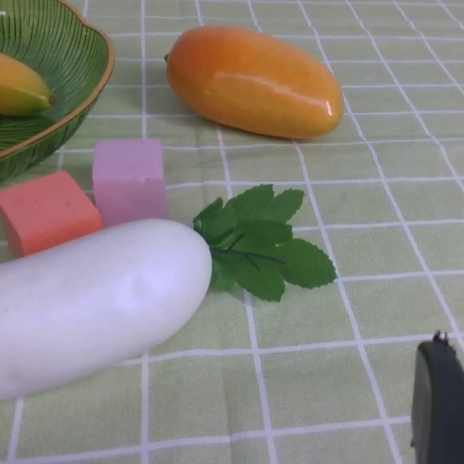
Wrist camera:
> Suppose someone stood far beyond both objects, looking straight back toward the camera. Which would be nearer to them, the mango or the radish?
The mango
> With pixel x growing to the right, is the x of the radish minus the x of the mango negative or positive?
Negative
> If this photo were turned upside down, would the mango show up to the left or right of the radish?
Left
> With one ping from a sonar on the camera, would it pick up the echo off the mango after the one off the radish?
Yes
